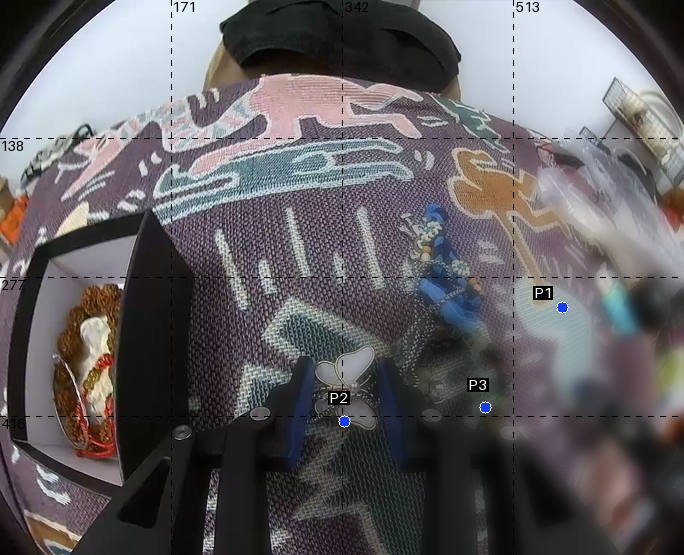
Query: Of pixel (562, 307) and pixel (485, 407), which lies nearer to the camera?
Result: Pixel (485, 407).
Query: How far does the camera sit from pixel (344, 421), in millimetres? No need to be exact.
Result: Roughly 114 mm.
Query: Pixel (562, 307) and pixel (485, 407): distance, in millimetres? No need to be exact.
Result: Roughly 127 mm.
